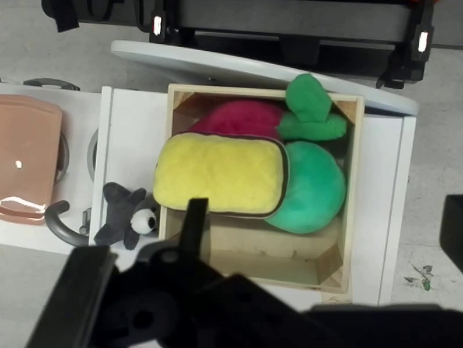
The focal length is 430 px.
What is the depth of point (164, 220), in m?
0.303
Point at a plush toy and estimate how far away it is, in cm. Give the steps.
Location: (130, 206)
Endpoints: (123, 243), (133, 192)
Apparent span = √((133 − 123)² + (243 − 192)²) = 52 px
Real span ≈ 4.1 cm
Depth = focal length × real span / apparent span = 430 × 4.1 / 52 = 33.9 cm
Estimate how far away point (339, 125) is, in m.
0.282
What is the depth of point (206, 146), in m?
0.260
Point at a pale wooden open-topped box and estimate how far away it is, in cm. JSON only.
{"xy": [301, 261], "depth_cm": 33.8}
